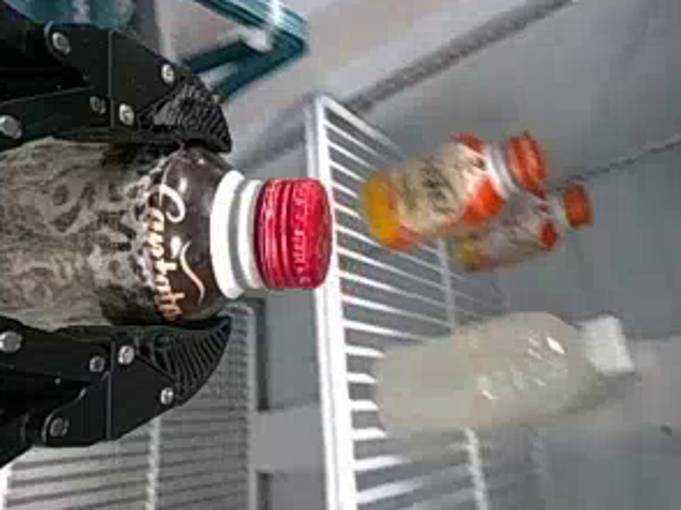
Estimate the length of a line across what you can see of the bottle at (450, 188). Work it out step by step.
True span ≈ 13.0 cm
Opposite edges: (369, 227), (538, 147)
Span in pixels = √((538 - 369)² + (227 - 147)²) = 187 px
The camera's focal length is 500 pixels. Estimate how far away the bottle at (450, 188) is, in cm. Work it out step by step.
Depth = focal length · true span / span in pixels = 500 · 13.0 / 187 = 34.8 cm
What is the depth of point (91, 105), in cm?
12.2
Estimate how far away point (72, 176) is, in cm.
15.5
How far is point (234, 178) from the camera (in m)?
0.171
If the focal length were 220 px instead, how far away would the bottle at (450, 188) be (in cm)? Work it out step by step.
Depth = focal length · true span / span in pixels = 220 · 13.0 / 187 = 15.3 cm
